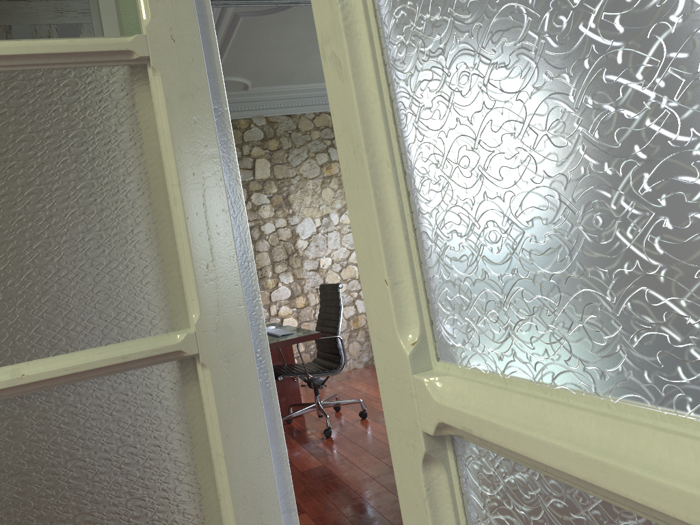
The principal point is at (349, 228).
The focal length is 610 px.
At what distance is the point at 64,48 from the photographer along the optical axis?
32.7 inches

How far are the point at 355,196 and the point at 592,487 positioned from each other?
0.68 feet

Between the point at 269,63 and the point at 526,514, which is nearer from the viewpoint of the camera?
the point at 526,514

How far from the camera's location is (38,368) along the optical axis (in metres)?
0.79

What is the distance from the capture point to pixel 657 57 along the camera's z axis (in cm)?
18

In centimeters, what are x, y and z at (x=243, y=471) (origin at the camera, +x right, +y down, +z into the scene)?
(-15, 35, 86)

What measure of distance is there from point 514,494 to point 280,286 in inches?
236

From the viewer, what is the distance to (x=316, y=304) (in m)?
6.35

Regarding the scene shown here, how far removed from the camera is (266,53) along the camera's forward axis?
5093 mm

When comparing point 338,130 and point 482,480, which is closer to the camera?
point 482,480

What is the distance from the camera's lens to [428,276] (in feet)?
1.09

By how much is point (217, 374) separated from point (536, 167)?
72 cm

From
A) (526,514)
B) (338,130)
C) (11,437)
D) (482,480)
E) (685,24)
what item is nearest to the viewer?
(685,24)

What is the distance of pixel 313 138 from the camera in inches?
256

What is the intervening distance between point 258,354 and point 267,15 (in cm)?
378

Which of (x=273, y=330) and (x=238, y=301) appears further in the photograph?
(x=273, y=330)

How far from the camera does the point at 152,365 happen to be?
847 mm

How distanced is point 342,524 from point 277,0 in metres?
2.82

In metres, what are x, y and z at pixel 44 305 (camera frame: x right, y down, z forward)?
(-0.41, 0.10, 0.81)

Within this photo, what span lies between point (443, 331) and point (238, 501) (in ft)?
2.15

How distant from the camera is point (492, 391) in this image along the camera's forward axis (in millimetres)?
283

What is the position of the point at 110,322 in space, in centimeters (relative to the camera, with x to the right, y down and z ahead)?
(-33, 13, 83)

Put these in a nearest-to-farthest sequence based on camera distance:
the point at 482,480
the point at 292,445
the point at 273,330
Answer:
the point at 482,480
the point at 292,445
the point at 273,330
